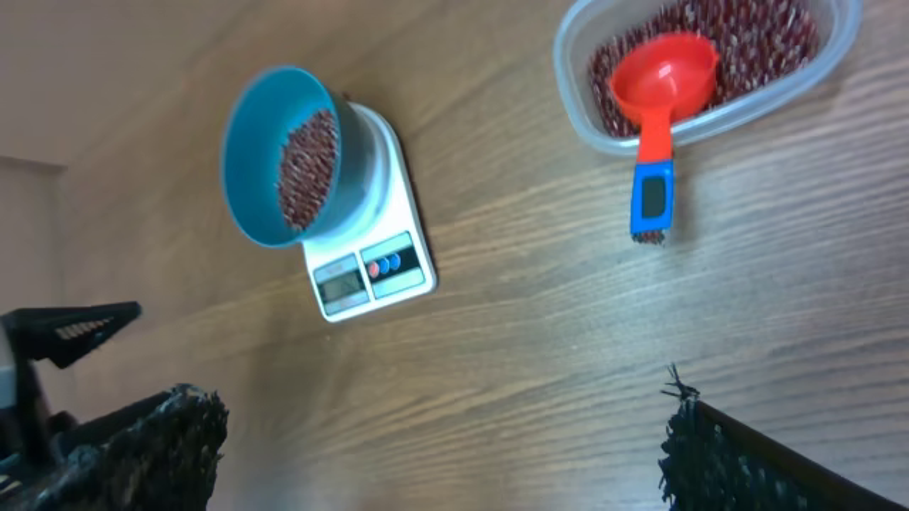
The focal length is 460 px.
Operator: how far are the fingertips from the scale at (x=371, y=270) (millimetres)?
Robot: 389 millimetres.
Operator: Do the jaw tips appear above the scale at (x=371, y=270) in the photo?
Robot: No.
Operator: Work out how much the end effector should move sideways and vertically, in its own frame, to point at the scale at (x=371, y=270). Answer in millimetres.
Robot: Left by 84 millimetres, then down by 142 millimetres.
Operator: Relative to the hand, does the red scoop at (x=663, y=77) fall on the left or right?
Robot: Right.
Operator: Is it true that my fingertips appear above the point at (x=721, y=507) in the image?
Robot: Yes.
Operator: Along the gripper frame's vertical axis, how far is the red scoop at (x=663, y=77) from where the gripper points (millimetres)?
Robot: Up by 50 millimetres.
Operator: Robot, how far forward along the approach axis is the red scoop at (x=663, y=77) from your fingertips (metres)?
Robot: 0.270 metres.
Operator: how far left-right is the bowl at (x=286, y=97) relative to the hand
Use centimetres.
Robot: Left by 16.8 centimetres.
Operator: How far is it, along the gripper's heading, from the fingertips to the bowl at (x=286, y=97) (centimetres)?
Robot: 41.1 centimetres.
